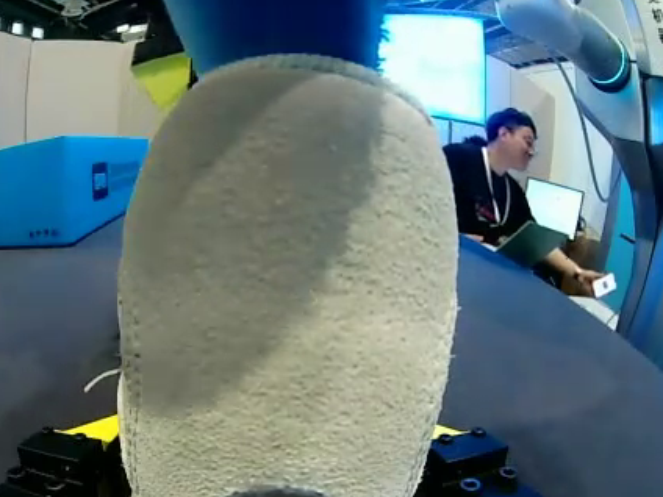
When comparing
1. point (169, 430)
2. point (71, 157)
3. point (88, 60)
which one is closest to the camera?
point (169, 430)

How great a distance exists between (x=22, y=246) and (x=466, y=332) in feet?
1.683

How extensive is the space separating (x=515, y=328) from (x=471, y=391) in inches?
4.78

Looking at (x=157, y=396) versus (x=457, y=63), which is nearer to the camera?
(x=157, y=396)

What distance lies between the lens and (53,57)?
1488mm

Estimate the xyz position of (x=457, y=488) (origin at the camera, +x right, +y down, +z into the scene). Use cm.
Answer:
(3.2, 5.1, 5.6)

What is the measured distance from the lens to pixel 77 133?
1844mm

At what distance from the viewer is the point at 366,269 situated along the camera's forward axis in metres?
0.053

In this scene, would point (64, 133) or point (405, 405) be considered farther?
point (64, 133)

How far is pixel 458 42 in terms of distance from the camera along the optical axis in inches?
59.56

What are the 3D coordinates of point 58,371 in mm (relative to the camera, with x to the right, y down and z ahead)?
(-145, 64, 124)

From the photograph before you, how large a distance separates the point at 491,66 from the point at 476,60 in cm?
78.3

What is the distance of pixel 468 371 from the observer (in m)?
0.190

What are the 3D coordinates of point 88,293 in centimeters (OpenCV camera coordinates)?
(-19.6, 3.2, 21.4)

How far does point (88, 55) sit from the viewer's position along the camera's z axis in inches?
67.94

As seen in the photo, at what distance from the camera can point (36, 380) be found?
11.1 cm

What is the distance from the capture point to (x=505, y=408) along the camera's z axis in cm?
15.6

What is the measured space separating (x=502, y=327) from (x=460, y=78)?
179.6cm

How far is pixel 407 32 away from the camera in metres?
1.625

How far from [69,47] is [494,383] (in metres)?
2.941

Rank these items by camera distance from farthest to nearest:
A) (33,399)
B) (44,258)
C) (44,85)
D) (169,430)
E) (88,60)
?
(88,60)
(44,85)
(44,258)
(33,399)
(169,430)

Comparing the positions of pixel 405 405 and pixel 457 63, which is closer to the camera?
pixel 405 405

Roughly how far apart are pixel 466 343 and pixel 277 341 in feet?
0.699
